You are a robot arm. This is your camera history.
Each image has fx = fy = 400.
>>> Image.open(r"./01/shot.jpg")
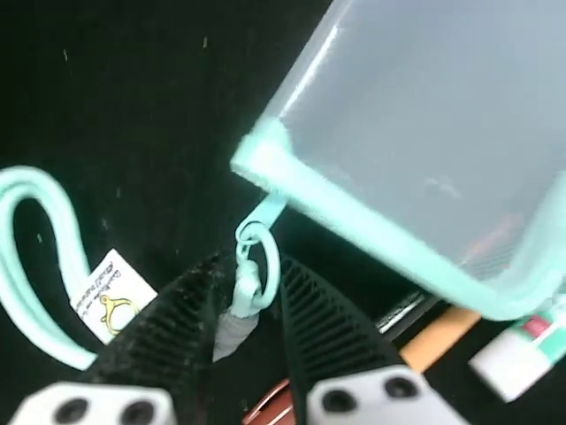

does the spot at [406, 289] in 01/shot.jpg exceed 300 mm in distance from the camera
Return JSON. {"result": false}
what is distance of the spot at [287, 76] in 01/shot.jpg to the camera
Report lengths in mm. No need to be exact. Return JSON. {"result_mm": 159}
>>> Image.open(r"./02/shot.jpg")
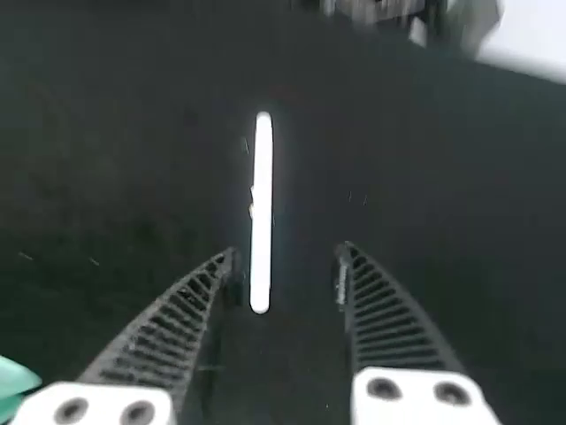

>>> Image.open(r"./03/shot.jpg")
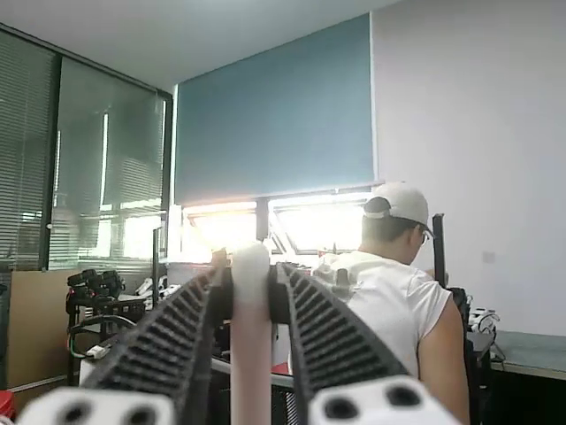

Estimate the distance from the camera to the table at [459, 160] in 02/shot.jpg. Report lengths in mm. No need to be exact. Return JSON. {"result_mm": 331}
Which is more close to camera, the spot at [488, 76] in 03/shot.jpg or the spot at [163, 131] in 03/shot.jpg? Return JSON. {"result": "spot at [488, 76] in 03/shot.jpg"}
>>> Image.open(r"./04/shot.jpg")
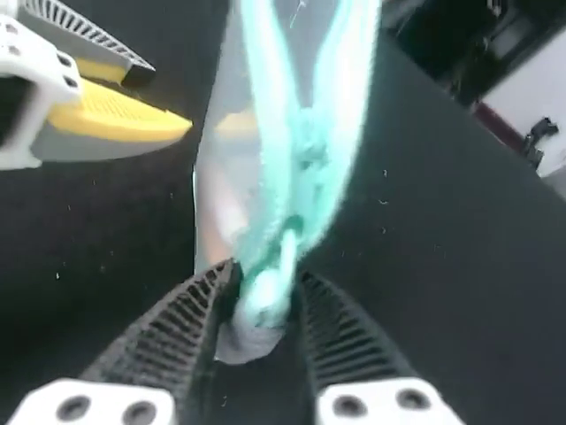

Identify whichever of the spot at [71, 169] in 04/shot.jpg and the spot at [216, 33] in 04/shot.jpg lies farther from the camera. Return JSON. {"result": "spot at [216, 33] in 04/shot.jpg"}
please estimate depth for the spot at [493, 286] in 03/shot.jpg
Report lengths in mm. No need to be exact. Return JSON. {"result_mm": 1836}
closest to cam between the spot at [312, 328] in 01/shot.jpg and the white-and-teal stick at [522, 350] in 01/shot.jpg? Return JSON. {"result": "spot at [312, 328] in 01/shot.jpg"}
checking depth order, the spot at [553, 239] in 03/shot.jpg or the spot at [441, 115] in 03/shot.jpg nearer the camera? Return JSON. {"result": "spot at [553, 239] in 03/shot.jpg"}
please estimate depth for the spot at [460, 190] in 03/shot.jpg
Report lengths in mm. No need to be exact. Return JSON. {"result_mm": 1952}
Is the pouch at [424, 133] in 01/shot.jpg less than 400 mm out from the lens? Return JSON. {"result": true}
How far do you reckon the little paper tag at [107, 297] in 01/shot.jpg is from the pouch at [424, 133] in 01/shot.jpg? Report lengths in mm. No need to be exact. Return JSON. {"result_mm": 142}
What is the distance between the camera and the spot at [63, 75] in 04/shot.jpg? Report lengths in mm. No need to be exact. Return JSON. {"result_mm": 126}
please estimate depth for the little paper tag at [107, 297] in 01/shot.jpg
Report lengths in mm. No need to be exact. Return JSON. {"result_mm": 156}
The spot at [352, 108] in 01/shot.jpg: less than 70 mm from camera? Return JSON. {"result": false}
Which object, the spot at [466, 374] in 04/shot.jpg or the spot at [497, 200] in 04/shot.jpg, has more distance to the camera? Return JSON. {"result": "spot at [497, 200] in 04/shot.jpg"}
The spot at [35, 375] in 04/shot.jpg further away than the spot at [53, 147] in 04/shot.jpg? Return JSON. {"result": true}
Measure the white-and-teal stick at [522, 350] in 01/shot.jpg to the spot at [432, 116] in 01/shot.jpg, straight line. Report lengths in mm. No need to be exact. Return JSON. {"result_mm": 102}
